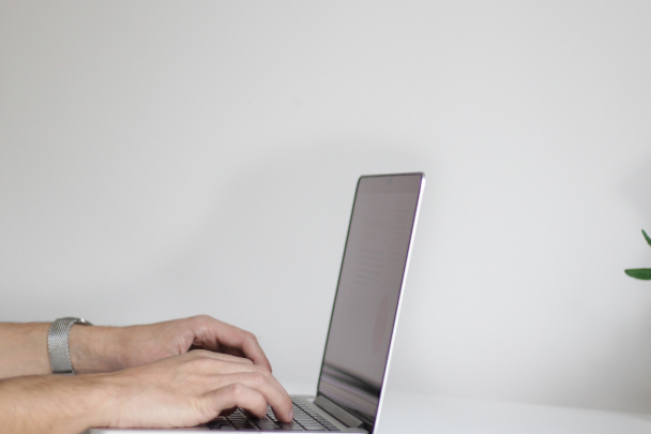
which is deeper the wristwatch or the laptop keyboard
Between the wristwatch and the laptop keyboard, the more distant from the lens is the wristwatch.
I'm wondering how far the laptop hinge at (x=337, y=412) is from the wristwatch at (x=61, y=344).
The laptop hinge at (x=337, y=412) lies at a distance from the wristwatch at (x=61, y=344) of about 29.9 cm.
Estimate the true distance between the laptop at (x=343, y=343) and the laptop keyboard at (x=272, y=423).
The direct distance between the laptop at (x=343, y=343) and the laptop keyboard at (x=272, y=423) works out to 14.6 cm.
